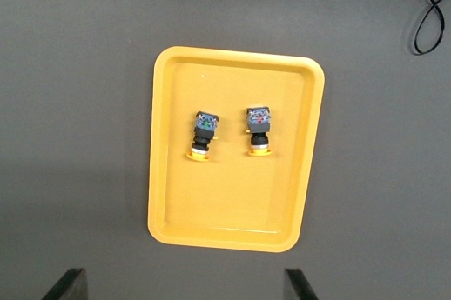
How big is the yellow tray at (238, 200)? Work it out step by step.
Actual size ≈ 33.1 cm
Edges: (225, 247), (241, 52)
Size in the image = √((241 - 225)² + (247 - 52)²) = 196 px
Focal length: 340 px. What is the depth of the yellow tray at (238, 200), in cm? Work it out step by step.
Distance = focal length × actual size / size in the image = 340 × 33.1 / 196 = 57.4 cm
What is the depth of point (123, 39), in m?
0.543
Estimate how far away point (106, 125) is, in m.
0.578
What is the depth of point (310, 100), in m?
0.535
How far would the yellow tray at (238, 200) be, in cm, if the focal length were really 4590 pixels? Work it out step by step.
Distance = focal length × actual size / size in the image = 4590 × 33.1 / 196 = 775.1 cm
